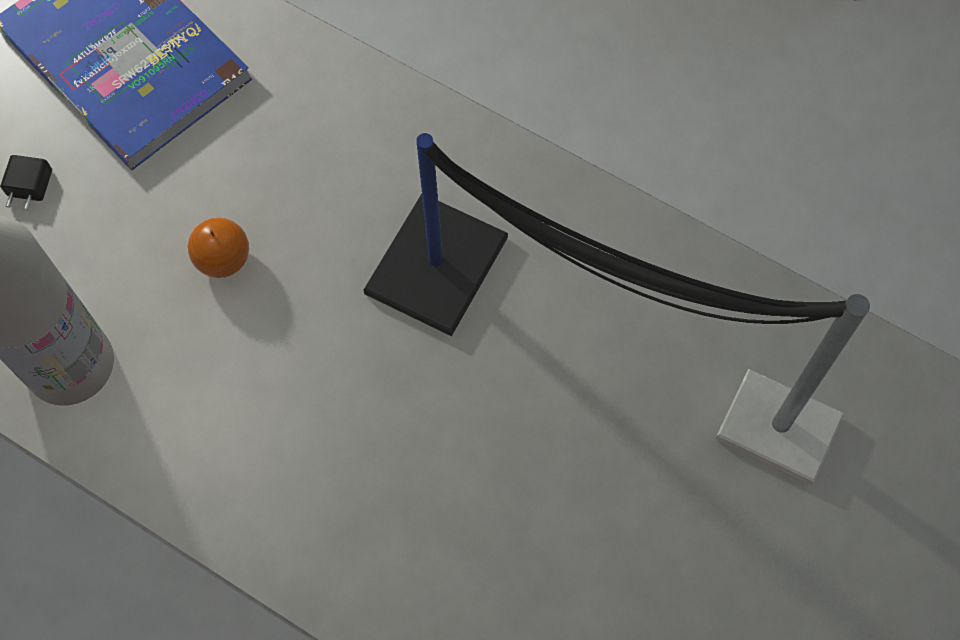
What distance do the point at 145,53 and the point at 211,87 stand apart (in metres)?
0.085

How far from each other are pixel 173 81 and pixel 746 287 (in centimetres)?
63.0

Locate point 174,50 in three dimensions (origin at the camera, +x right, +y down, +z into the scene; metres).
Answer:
(-0.324, -0.286, 1.413)

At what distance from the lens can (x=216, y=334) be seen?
4.310 ft

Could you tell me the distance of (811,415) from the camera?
4.134ft

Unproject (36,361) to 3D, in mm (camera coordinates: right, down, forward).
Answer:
(-392, 37, 1179)

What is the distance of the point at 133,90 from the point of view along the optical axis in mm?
1394

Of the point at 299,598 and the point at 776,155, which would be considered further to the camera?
the point at 776,155

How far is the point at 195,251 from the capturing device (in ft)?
4.253

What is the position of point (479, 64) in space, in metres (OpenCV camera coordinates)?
(-0.001, -0.416, 2.170)

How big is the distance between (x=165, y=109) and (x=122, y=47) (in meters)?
0.093

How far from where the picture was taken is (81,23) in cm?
142.7

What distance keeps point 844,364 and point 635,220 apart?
25.1 cm

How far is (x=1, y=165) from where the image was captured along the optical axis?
4.555 ft

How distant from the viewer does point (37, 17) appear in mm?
1430

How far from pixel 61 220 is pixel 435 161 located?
1.517 ft

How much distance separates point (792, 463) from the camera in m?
1.242

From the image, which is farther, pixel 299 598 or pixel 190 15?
pixel 190 15

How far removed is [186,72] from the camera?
1402mm

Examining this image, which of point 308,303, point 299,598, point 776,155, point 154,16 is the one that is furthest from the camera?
point 776,155

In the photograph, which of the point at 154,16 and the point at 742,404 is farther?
the point at 154,16

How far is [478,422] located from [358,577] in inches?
7.28

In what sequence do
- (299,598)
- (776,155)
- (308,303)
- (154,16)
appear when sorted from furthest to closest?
(776,155) > (154,16) > (308,303) > (299,598)
